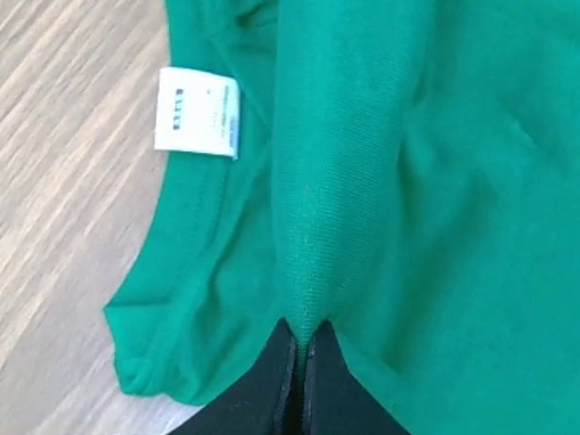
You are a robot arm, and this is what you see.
1. So how far is the surface at (270, 78) from the surface at (571, 198), in inches? A rough figure will do. Format: JSON
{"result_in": 5}
2. If you stretched a string from the surface at (461, 137) straight to the surface at (376, 429), how long would it be, in inches? A rough figure will do. Format: JSON
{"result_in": 6}
3. Work out how far the surface at (102, 378) is from the camera's viewpoint. (Unit: inches) A rough figure will do. Format: JSON
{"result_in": 10}
4. Depth of the surface at (461, 137) from the viewer, in inches? A rough figure will do. Format: JSON
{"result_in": 9}
5. Depth of the surface at (196, 147) from the viewer, in inches? A rough figure will do. Format: JSON
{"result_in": 9}
